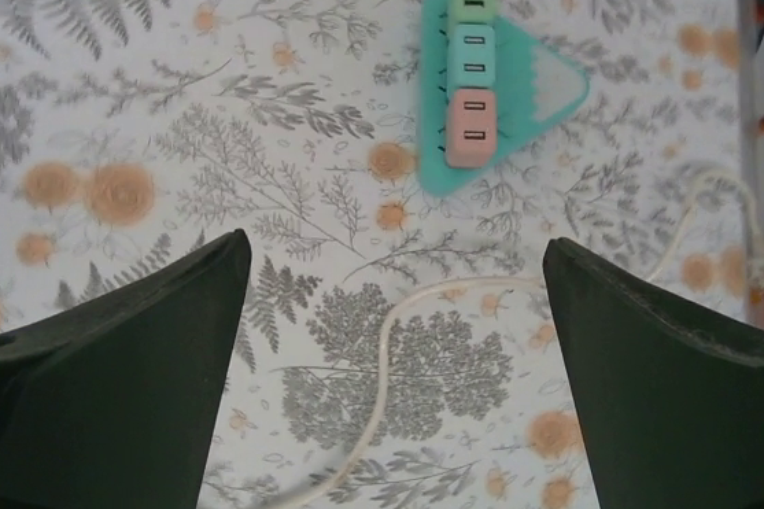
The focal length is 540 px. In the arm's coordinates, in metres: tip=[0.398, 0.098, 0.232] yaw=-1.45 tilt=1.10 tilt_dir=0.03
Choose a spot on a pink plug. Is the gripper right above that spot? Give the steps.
Pink plug: at (471, 128)
Going straight down, the gripper lands at: (336, 277)
Offset right in the image ≈ 0.069 m
Offset up in the image ≈ 0.084 m
Image right, in the arm's axes = (cos(yaw), sin(yaw)) = (cos(-1.45), sin(-1.45)) = (0.121, -0.993)
Image up, in the arm's axes = (-sin(yaw), cos(yaw)) = (0.993, 0.121)
Move = offset right * image right + offset up * image up = 0.069 * (0.121, -0.993) + 0.084 * (0.993, 0.121) = (0.092, -0.058) m
Target = tip + move = (0.398, 0.098) + (0.092, -0.058) = (0.490, 0.040) m
Distance to move = sqrt(0.092^2 + (-0.058)^2) = 0.109 m
Lined up (within 0.02 m)? 0.109 >= 0.02, so no
